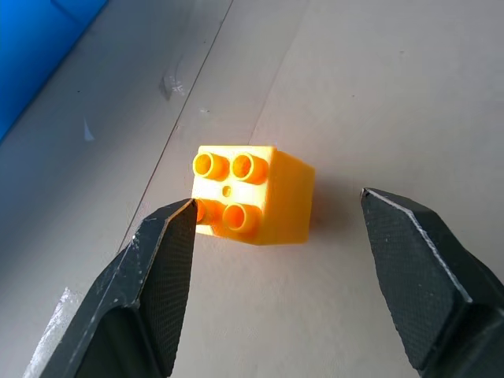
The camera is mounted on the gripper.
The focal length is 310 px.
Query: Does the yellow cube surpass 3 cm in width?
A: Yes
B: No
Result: A
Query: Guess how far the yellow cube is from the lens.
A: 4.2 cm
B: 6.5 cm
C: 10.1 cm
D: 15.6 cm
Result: C
